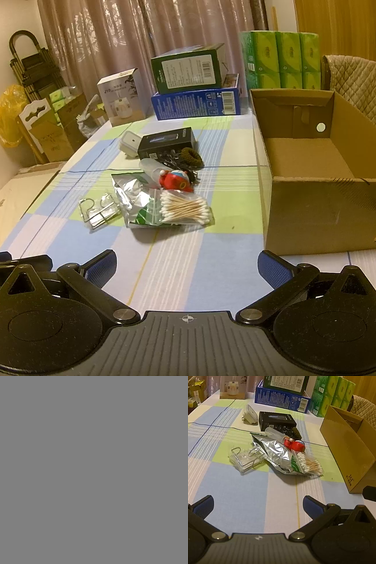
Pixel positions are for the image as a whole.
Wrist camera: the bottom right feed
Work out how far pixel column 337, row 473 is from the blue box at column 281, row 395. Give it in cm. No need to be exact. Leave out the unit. 45
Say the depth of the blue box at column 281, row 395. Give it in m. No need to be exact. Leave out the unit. 0.60
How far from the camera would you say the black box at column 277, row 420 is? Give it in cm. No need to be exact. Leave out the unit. 45
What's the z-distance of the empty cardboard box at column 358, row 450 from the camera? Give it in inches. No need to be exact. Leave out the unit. 13
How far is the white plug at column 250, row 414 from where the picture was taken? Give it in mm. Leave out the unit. 437
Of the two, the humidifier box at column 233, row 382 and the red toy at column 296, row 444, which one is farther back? humidifier box
